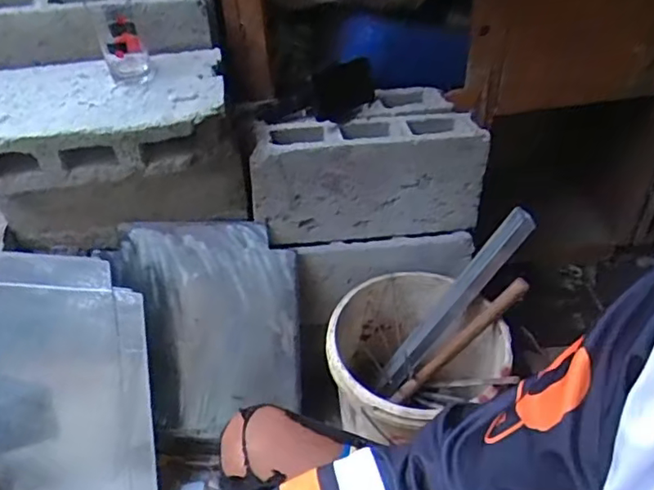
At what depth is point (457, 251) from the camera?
110.9 centimetres

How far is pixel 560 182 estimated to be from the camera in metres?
1.451

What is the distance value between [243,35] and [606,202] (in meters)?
1.036

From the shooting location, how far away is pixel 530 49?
118.0 cm

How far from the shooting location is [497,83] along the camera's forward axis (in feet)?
3.944

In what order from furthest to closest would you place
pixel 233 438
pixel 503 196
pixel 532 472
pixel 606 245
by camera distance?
pixel 606 245
pixel 503 196
pixel 233 438
pixel 532 472

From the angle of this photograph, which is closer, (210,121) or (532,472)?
(532,472)

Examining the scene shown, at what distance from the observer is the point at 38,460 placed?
3.685 ft

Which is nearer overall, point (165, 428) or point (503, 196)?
point (165, 428)

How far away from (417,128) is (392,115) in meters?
0.065

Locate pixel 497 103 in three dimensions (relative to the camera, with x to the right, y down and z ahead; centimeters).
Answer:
(36.3, -30.2, 122.9)

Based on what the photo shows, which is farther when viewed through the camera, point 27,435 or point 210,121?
point 27,435

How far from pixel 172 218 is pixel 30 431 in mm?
499

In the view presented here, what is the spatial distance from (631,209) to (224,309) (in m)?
1.106

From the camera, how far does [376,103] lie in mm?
1098

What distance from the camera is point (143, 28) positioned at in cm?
91.0

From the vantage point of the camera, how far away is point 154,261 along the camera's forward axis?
3.327 ft

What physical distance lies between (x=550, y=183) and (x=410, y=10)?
0.576 m

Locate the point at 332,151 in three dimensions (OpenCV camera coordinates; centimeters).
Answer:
(0.9, -15.3, 94.7)

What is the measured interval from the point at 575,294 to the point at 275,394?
3.068 ft

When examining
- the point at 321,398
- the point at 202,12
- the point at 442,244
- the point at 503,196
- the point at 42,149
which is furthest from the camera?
the point at 503,196

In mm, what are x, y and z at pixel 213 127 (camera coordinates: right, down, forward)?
(-170, -176, 865)

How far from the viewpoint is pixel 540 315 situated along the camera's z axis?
1574 millimetres
